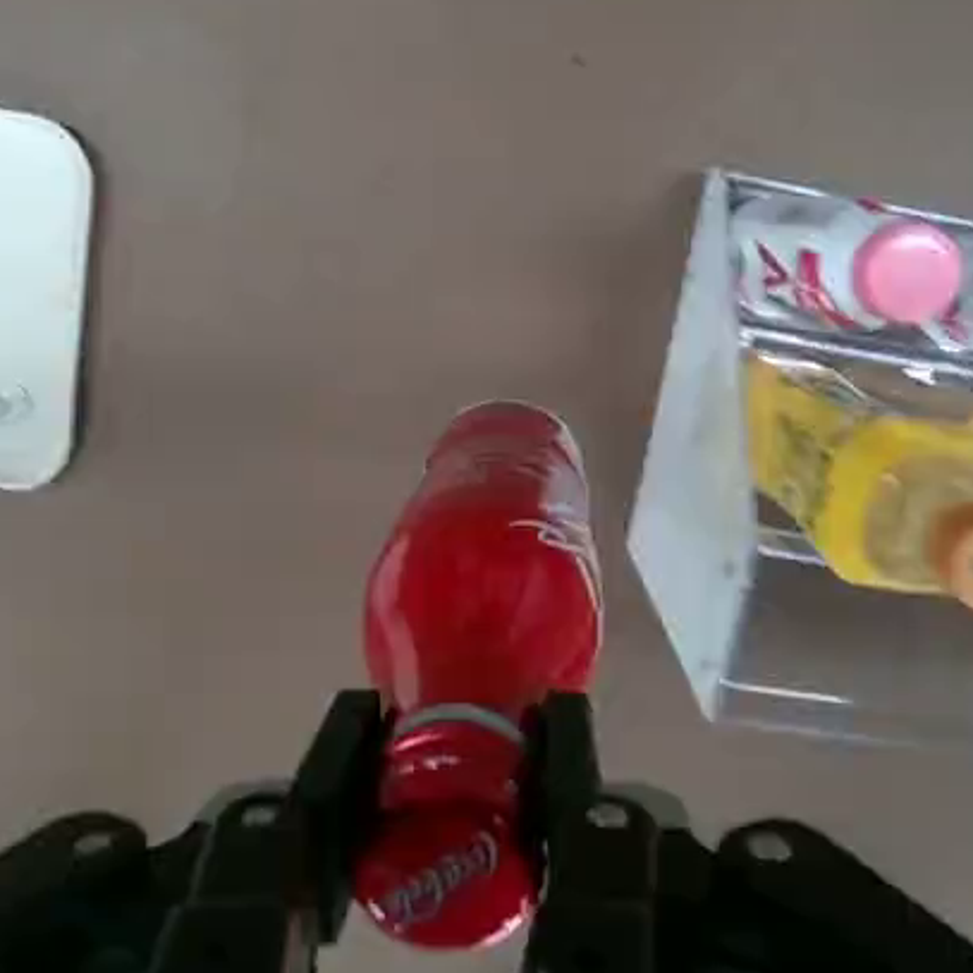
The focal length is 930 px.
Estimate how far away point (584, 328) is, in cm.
56.5
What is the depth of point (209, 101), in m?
0.529
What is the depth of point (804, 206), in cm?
47.0
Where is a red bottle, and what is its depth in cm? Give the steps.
Location: (486, 579)
Opposite edges: (368, 670), (585, 679)
Span in the image = √((585 - 368)² + (679 - 670)²) = 217 px
Physical span ≈ 4.2 cm
Depth = focal length × physical span / span in the image = 930 × 4.2 / 217 = 18.0 cm
